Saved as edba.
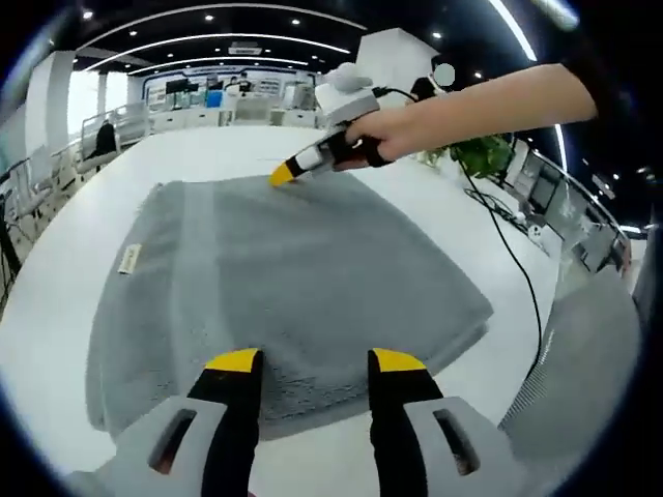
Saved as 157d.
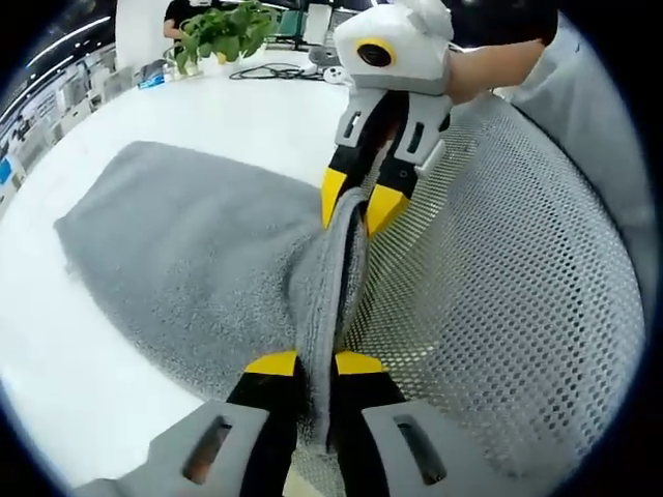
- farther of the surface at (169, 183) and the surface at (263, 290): the surface at (169, 183)
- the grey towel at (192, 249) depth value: 14 centimeters
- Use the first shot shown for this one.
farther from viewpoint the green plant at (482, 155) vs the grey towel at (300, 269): the green plant
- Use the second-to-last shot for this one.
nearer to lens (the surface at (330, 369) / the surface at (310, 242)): the surface at (330, 369)
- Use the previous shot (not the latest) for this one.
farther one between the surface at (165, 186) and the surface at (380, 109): the surface at (165, 186)
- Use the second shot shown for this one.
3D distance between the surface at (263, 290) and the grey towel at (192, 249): 7 centimeters
